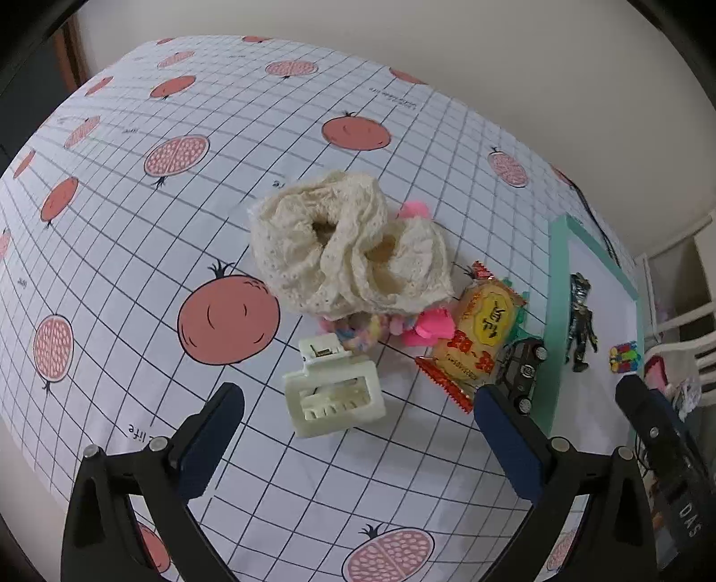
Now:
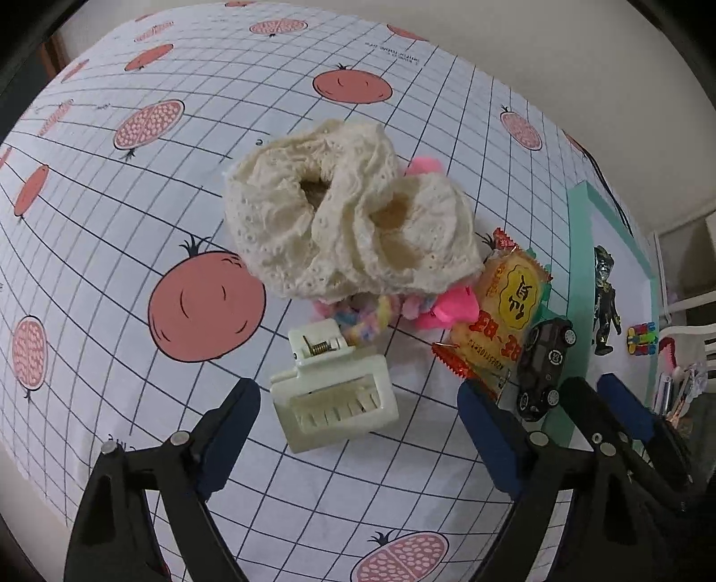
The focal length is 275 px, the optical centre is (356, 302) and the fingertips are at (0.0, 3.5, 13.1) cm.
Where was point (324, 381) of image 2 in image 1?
[326, 380]
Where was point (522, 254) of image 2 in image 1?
[497, 283]
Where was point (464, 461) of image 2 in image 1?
[446, 463]
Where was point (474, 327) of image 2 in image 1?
[451, 344]
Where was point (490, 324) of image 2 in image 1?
[465, 341]
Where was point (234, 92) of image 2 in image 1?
[254, 134]
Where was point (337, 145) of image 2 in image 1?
[342, 193]
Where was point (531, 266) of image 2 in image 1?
[506, 293]
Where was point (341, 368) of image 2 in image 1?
[339, 370]
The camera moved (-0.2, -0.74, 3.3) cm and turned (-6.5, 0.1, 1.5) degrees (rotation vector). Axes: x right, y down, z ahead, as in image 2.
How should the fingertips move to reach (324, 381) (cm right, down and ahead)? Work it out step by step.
Same point in image 1: (326, 380)
Lens distortion: small
With the camera's turn undone = (326, 380) rotated by (6.5, -0.1, -1.5) degrees = (328, 348)
Disparity in y = 348 - 381 = -33 px
Pixels from centre = 348 - 302 = 46 px
Depth = (focal length * move down - pixels from centre * move ahead) / disparity = (275 * (-0.74) - 46 * 3.3) / (-33) = (-203.5 - 151.8) / (-33) = -355.3 / (-33) = 10.8 cm
Right of the camera = (x - centre x) * depth / focal length = (324 - 356) * 10.8 / 275 = -1.3 cm
Down from the camera = (y - centre y) * depth / focal length = (381 - 302) * 10.8 / 275 = 3.1 cm
Offset = (right, down, depth) - fingertips = (-1.3, 3.1, 10.8) - (0.0, 3.5, 13.1) = (-1.3, -0.4, -2.3) cm
Between the fingers? yes
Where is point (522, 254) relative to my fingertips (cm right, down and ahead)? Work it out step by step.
Same point in image 1: (497, 283)
Lens distortion: too large to triangulate
Depth: about 15.3 cm
Right of the camera: about 10.8 cm
Down from the camera: about -3.1 cm
Offset = (right, down, depth) - fingertips = (10.8, -3.1, 15.3) - (0.0, 3.5, 13.1) = (10.8, -6.6, 2.2) cm
Between the fingers? no
